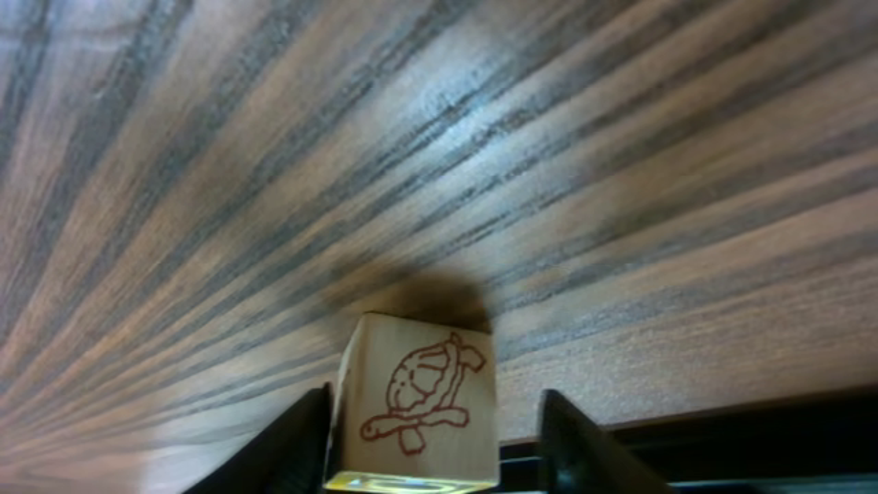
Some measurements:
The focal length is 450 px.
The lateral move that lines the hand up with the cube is 0.1 inches to the left.
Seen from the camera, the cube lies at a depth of 3.0 inches.
